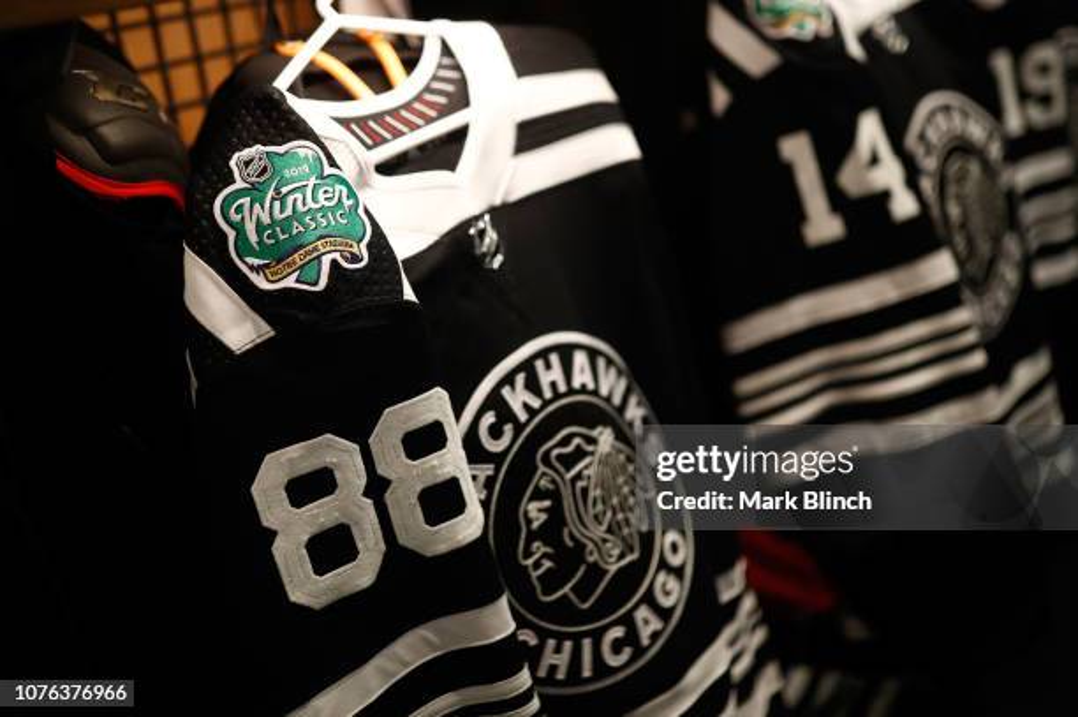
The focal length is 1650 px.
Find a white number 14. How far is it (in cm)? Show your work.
Pixel: (849, 178)
Edges: (798, 189), (902, 168)
Apparent span = sqrt((902 - 798)**2 + (189 - 168)**2) = 106 px
Physical span ~ 9.6 cm
Depth = focal length * physical span / apparent span = 1650 * 9.6 / 106 = 149.4 cm
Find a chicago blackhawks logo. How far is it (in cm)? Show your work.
Pixel: (576, 511)
Edges: (538, 339), (612, 680)
Apparent span = sqrt((612 - 538)**2 + (680 - 339)**2) = 349 px
Physical span ~ 28.4 cm
Depth = focal length * physical span / apparent span = 1650 * 28.4 / 349 = 134.3 cm
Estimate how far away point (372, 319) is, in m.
1.17
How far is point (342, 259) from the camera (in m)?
1.17
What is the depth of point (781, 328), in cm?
151.4
